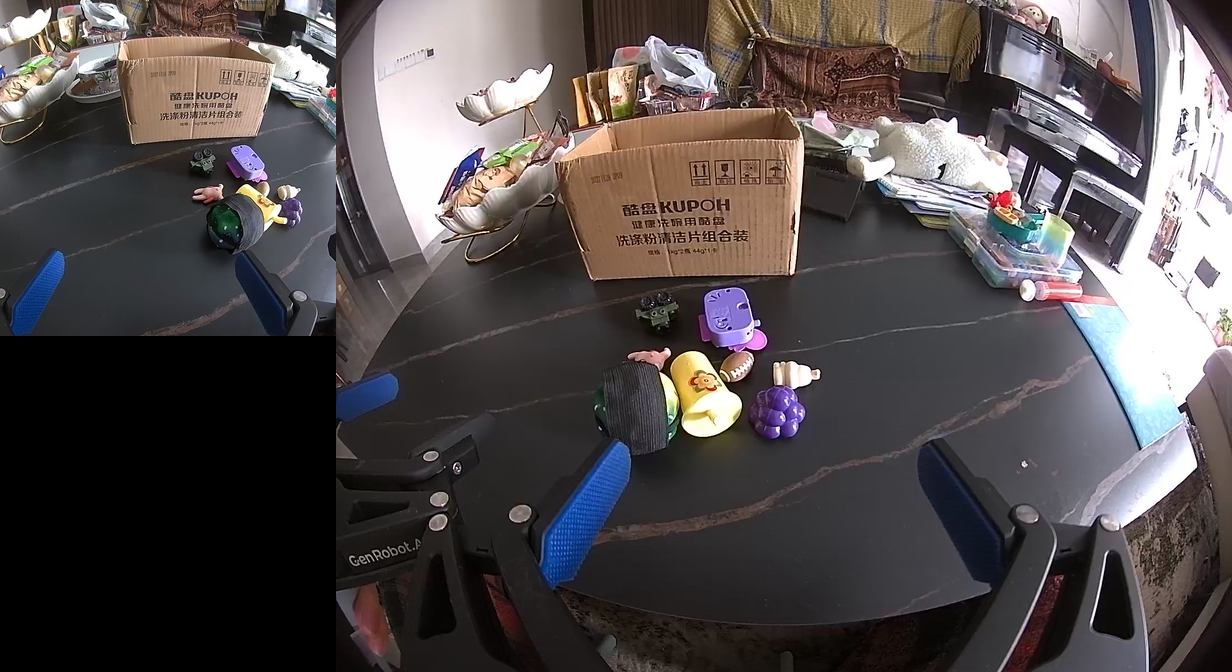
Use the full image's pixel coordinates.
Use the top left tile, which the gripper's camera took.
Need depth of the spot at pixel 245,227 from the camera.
approximately 181 millimeters
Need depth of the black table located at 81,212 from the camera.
approximately 259 millimeters
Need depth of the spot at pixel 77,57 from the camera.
approximately 386 millimeters
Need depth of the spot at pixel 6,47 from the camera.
approximately 328 millimeters
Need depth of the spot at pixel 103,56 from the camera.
approximately 1264 millimeters
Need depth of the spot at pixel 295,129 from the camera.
approximately 399 millimeters
